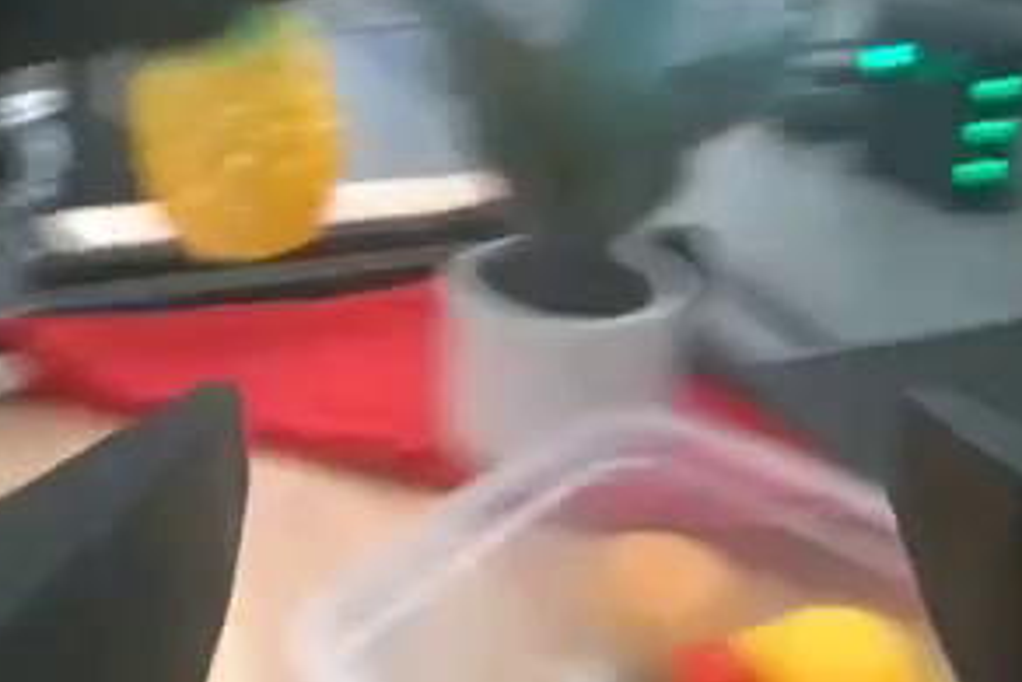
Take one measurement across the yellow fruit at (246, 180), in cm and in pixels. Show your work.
Real span ≈ 4.6 cm
Endpoints: (219, 43), (262, 256)
Span in the image = √((262 − 219)² + (256 − 43)²) = 217 px
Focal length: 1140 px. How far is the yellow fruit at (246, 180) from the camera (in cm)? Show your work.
Distance = focal length × real span ÷ span in the image = 1140 × 4.6 ÷ 217 = 24.2 cm
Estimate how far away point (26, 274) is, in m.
0.594
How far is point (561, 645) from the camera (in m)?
0.373
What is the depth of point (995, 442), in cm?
9.0
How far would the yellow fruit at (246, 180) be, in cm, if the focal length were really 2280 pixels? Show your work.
Distance = focal length × real span ÷ span in the image = 2280 × 4.6 ÷ 217 = 48.3 cm
